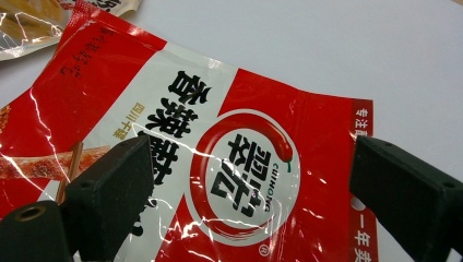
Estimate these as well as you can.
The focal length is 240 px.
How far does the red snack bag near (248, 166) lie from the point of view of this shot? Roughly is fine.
14 centimetres
